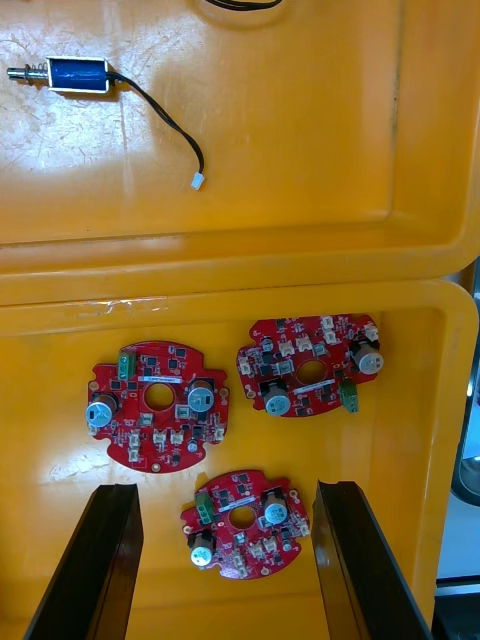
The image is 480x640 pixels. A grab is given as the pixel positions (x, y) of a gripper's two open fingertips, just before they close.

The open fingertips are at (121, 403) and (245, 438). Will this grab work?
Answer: No

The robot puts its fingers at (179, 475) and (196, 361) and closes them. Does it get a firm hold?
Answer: Yes

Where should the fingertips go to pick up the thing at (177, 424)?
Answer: [[108, 460], [137, 344]]

